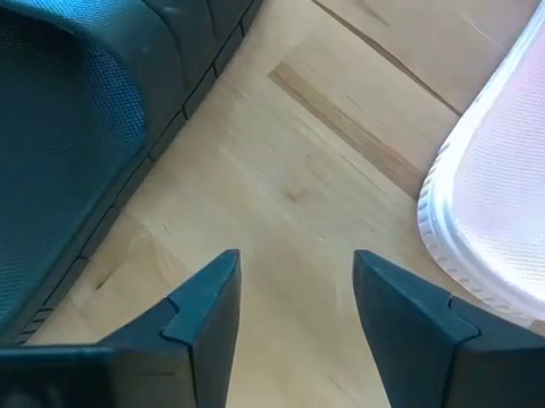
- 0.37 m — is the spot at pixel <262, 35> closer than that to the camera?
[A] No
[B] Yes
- [B] Yes
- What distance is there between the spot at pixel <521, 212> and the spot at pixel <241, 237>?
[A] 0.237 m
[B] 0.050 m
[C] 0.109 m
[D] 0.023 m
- [C] 0.109 m
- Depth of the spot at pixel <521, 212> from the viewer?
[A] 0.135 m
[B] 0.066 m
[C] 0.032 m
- [A] 0.135 m
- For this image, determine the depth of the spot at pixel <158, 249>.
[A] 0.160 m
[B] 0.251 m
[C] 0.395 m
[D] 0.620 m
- [A] 0.160 m
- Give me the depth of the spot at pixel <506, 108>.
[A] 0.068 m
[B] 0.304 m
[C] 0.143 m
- [C] 0.143 m
